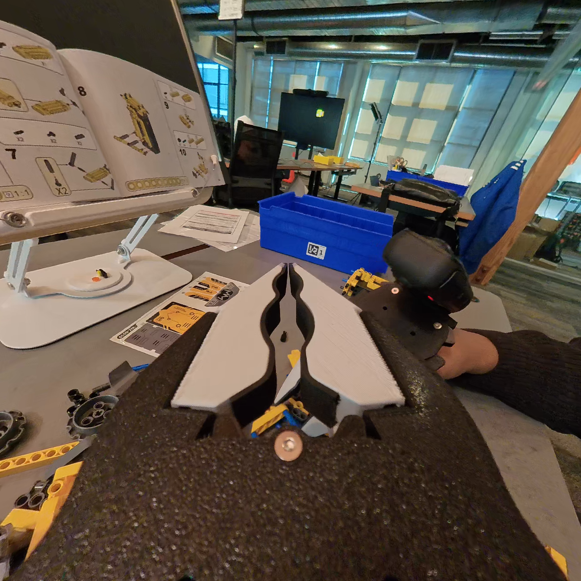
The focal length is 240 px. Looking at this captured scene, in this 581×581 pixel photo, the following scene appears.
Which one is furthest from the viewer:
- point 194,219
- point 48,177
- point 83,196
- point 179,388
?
point 194,219

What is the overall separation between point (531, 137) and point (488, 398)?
6.355 m

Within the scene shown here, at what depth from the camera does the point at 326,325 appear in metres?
0.090

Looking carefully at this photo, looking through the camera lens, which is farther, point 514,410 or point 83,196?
point 514,410

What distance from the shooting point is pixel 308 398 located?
0.075m

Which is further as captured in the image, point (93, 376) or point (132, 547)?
point (93, 376)

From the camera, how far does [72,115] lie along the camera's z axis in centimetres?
21.8

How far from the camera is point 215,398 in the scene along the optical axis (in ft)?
0.213

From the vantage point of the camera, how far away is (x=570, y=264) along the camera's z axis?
3.718 m

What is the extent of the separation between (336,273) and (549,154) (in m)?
2.628

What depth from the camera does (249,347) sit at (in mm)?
80

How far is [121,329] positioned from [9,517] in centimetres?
17.4

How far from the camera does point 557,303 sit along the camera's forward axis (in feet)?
8.090

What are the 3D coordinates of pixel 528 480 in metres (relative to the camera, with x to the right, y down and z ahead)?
(0.213, 0.171, 0.219)

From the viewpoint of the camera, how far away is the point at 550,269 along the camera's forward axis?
3.406 metres

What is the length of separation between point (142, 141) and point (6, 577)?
34.6cm

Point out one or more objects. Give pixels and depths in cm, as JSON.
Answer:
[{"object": "blue bin", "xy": [323, 226], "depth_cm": 48.4}, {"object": "small black pin", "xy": [283, 336], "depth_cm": 31.8}, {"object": "grey table", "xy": [47, 377], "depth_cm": 22.8}, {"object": "small yellow assembly", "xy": [361, 281], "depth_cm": 43.9}, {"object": "open instruction booklet", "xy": [94, 126], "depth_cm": 23.5}, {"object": "white stand", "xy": [94, 298], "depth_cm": 32.4}]

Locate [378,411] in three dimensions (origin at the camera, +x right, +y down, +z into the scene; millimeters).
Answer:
(23, 31, 63)
